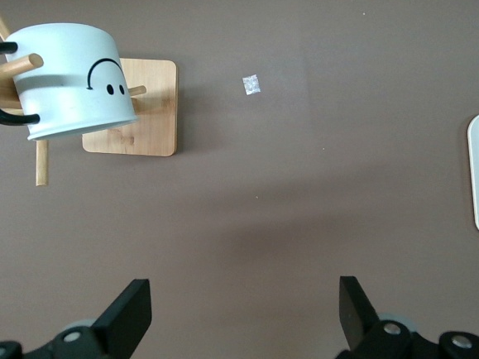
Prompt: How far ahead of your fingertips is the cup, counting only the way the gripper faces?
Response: 0.112 m

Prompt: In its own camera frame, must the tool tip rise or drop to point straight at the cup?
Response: up

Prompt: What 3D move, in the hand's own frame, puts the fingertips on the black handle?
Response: left 0.189 m; up 0.088 m; forward 0.091 m

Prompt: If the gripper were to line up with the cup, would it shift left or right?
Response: left

